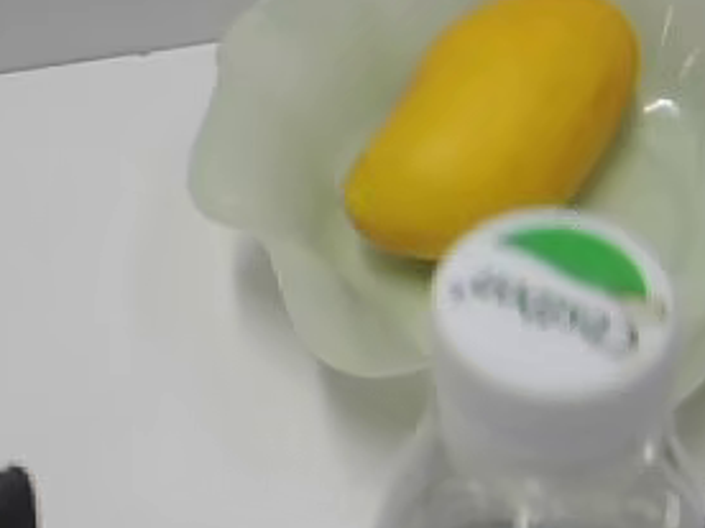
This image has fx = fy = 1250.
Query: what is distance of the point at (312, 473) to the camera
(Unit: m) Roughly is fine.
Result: That's 0.35 meters.
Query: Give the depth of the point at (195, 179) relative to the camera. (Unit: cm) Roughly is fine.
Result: It's about 36 centimeters away.
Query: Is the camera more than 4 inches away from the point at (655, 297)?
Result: yes
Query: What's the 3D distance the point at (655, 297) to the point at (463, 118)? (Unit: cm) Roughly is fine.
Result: Roughly 21 centimeters.
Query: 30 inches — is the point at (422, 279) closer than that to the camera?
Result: yes
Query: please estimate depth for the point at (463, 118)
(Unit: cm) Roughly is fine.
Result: I'd estimate 36 centimeters.
